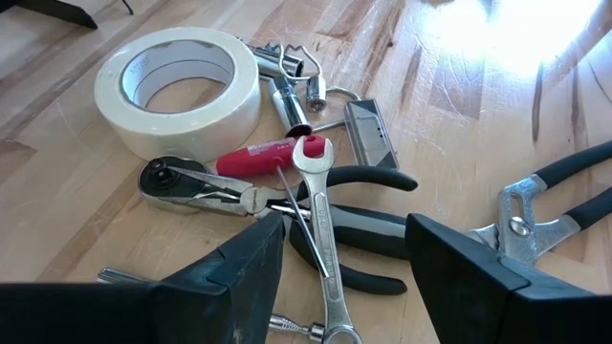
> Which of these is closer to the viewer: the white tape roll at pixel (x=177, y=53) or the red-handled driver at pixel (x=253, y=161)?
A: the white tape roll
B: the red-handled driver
B
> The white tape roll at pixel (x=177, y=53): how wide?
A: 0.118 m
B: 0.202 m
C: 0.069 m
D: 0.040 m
A
